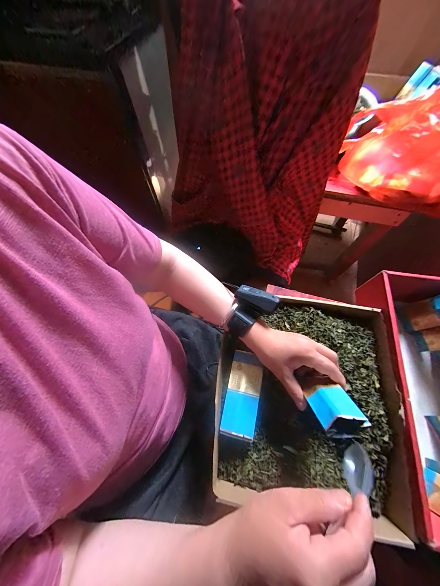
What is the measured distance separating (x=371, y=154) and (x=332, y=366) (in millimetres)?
712

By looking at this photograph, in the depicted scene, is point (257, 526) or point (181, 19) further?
point (181, 19)

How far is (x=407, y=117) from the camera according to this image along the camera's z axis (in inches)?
22.55

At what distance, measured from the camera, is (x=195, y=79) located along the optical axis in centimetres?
45.6

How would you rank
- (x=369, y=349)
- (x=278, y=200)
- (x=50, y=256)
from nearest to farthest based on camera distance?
(x=50, y=256)
(x=369, y=349)
(x=278, y=200)

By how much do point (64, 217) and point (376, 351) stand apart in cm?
50.8

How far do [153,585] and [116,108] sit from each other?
3.937 feet

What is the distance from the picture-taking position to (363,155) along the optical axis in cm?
64.2

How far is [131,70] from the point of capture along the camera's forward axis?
1.036 m

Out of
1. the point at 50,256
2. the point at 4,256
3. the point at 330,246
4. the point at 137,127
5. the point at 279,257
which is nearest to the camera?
the point at 4,256

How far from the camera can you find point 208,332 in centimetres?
51.6

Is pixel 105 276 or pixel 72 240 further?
pixel 105 276

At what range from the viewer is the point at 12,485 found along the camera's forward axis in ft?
0.479

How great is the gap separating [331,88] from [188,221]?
0.524 m

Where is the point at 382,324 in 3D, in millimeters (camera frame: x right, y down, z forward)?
(303, 59, 374)

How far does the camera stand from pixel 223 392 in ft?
1.166

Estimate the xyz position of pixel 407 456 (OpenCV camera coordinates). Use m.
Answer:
(0.274, 0.239, 0.293)

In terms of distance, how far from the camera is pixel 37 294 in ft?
0.560

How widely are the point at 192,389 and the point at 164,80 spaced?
1630 mm

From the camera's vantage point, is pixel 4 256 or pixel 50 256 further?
pixel 50 256

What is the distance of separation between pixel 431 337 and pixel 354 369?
205 millimetres

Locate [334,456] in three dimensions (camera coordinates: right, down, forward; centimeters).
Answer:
(19.2, 27.4, 33.6)

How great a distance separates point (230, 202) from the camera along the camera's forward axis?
0.615 m
